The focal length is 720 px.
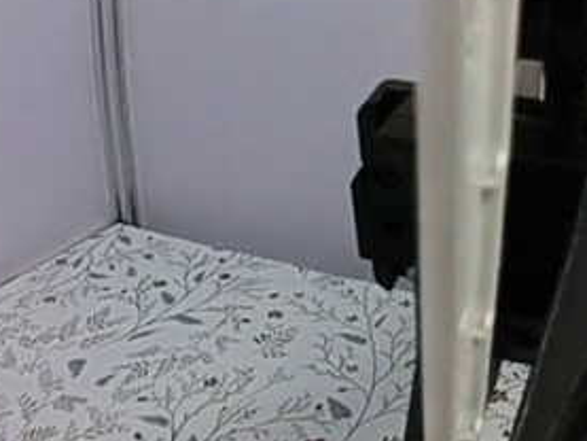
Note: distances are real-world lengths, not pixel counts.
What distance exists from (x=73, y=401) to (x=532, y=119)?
0.557 m

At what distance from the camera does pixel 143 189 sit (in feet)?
3.308

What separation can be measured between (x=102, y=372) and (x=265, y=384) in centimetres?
15.5

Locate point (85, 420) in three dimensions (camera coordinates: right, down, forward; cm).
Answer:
(-17.9, 17.1, 59.0)

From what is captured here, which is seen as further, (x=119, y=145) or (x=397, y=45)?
(x=119, y=145)

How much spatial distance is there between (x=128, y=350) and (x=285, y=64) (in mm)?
365

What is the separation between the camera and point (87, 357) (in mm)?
680

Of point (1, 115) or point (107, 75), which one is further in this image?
point (107, 75)

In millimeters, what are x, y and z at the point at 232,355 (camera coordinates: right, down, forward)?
(-60, 127, 680)

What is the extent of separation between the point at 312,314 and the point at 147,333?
0.553 feet

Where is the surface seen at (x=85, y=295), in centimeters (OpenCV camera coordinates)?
(-23.3, 8.7, 79.2)

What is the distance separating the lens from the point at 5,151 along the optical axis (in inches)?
32.29

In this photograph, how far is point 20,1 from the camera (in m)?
0.794

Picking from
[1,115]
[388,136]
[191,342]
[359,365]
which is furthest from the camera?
[1,115]

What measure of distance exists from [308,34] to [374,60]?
0.276 feet

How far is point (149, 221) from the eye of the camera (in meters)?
1.026

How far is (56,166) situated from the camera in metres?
0.899

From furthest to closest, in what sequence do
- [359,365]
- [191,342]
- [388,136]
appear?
[191,342] > [359,365] > [388,136]

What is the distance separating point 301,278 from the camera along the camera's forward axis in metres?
0.810

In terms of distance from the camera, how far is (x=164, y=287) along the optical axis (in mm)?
805

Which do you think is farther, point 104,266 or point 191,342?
point 104,266

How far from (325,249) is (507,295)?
2.354 ft

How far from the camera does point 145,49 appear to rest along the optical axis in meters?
0.919
